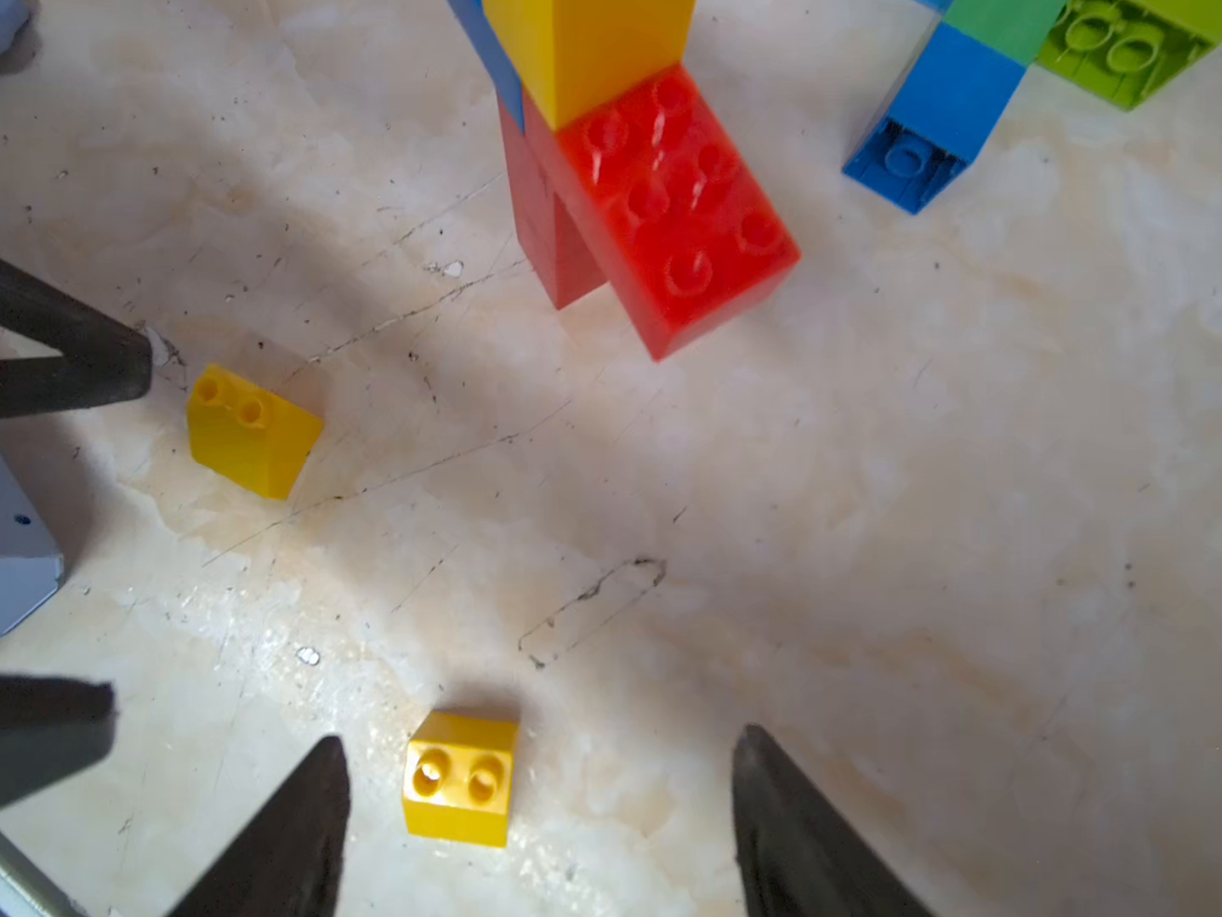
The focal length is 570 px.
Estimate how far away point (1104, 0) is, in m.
0.20
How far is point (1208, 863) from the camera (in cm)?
17.9
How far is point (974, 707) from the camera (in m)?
0.19
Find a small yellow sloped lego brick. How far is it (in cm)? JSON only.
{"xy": [458, 759], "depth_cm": 16.7}
